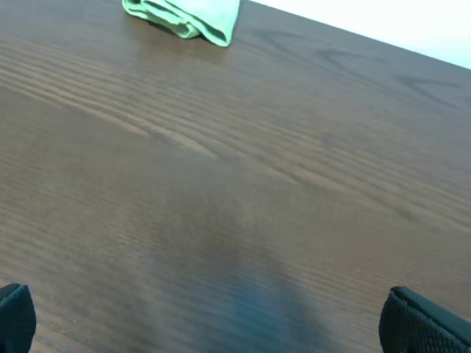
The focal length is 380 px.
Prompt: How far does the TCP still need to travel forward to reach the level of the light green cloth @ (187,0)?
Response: Looks like 16.1 inches.

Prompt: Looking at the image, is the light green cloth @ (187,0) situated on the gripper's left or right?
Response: Looks like left.

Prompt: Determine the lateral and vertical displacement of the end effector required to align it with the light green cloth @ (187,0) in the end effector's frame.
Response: It's 0.8 inches left and 2.3 inches up in the gripper's frame.

